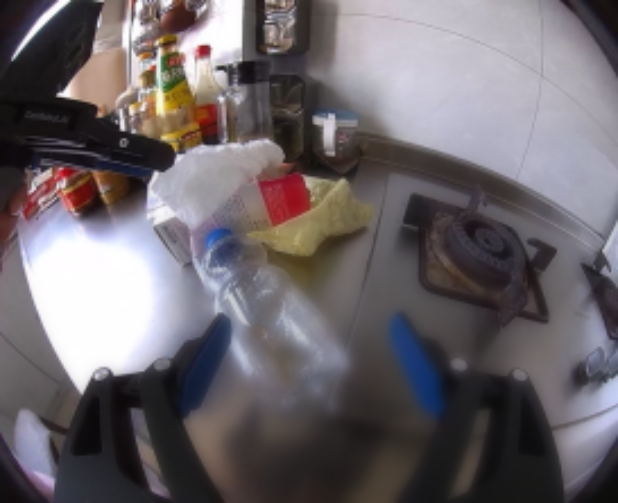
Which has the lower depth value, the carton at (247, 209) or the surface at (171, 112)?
the carton at (247, 209)
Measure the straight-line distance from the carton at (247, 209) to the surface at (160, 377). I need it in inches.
6.8 inches
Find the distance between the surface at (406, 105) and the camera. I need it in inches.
15.3 inches
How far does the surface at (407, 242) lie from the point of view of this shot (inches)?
9.9 inches
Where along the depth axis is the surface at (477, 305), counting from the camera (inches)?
7.3 inches
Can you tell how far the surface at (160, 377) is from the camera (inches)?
2.4 inches
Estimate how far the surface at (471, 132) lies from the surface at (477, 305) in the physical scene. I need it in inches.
15.6 inches
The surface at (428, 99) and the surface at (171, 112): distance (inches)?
18.5 inches
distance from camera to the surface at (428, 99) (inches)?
14.2 inches
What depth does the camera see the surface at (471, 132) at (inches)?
14.3 inches
